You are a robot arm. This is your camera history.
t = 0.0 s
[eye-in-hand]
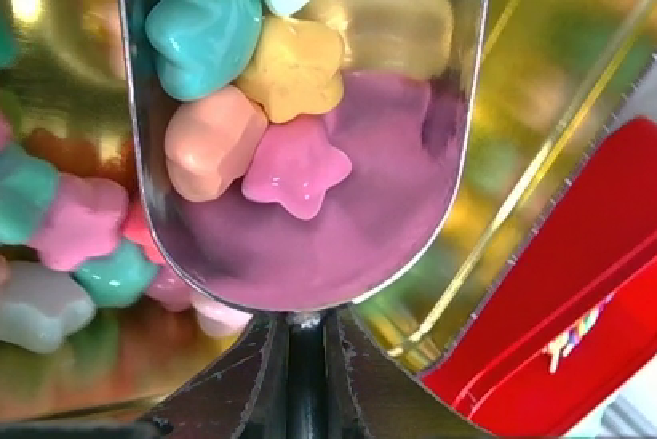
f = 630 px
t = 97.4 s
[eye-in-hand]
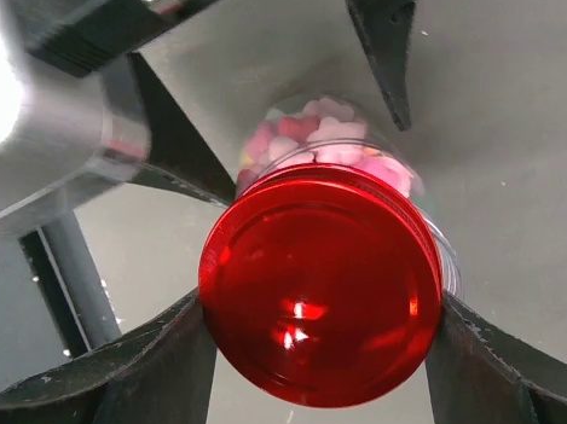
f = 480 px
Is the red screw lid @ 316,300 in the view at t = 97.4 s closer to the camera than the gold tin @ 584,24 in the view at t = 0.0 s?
yes
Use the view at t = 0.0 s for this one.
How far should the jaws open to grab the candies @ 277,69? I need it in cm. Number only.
1.9
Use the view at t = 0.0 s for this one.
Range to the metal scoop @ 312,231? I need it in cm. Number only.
12.5
